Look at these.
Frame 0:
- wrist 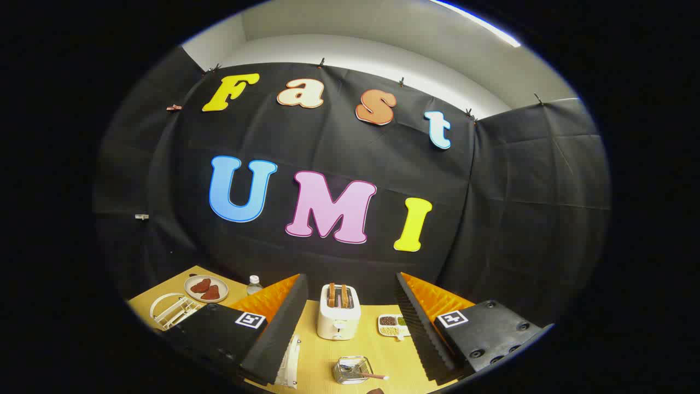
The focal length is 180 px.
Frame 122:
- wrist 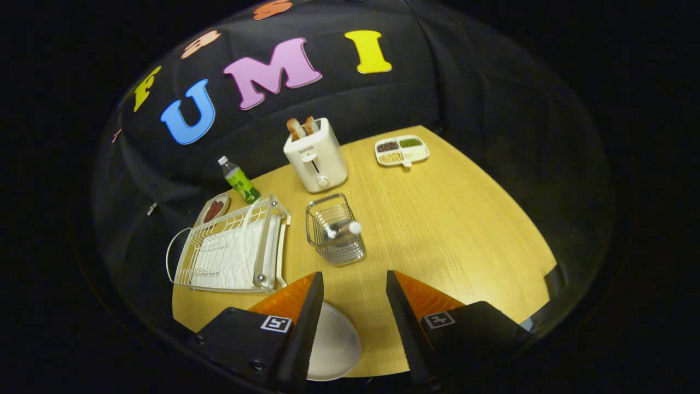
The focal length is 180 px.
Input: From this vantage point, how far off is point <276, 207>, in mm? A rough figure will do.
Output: 387
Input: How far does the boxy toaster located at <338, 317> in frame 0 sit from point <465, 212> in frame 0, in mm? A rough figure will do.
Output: 902
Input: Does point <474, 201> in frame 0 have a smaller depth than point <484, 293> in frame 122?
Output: no
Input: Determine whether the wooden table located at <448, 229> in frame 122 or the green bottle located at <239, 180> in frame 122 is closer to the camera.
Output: wooden table
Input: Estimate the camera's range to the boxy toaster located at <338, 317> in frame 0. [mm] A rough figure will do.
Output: 393
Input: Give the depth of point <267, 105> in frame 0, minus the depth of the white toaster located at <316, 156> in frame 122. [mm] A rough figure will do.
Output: 254
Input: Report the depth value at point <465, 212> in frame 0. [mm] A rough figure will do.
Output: 895
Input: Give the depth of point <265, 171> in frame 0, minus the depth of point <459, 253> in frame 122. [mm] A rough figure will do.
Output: 416
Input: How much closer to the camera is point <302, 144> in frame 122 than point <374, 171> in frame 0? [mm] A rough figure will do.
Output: 394
